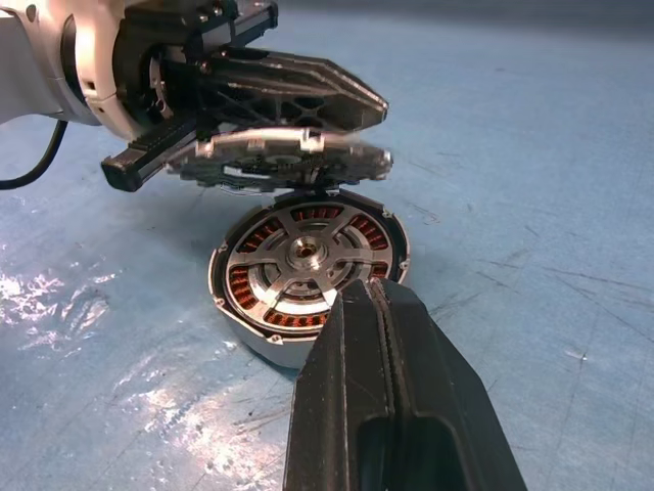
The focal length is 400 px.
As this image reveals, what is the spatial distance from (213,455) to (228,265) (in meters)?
0.082

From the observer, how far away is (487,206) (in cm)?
24.7

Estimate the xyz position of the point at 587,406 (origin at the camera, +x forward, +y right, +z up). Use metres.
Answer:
(0.164, 0.108, -0.066)

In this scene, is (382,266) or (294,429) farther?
(382,266)

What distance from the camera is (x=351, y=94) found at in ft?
0.470

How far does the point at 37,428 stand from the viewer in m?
0.189

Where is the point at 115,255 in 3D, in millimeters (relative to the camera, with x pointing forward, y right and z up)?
(262, -136, -5)

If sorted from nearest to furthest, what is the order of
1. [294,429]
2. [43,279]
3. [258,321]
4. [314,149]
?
[294,429] < [314,149] < [258,321] < [43,279]

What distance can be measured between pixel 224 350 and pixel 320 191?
0.305 feet

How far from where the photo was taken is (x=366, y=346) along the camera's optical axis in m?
0.071

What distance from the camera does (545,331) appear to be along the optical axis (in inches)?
7.40

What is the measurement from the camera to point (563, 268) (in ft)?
0.687

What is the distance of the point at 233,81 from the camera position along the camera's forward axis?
0.154 m

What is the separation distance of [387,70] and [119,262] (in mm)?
299

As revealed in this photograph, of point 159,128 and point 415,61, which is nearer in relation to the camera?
point 159,128

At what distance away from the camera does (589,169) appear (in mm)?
258

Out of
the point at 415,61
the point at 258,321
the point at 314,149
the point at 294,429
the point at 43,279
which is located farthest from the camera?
the point at 415,61

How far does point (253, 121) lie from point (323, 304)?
0.268 ft

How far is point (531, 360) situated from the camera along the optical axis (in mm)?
180

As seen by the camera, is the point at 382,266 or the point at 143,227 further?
the point at 143,227

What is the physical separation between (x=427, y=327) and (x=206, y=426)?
14.1cm

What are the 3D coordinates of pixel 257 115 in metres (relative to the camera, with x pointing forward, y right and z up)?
(0.162, -0.027, 0.053)

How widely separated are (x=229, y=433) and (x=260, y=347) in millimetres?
40
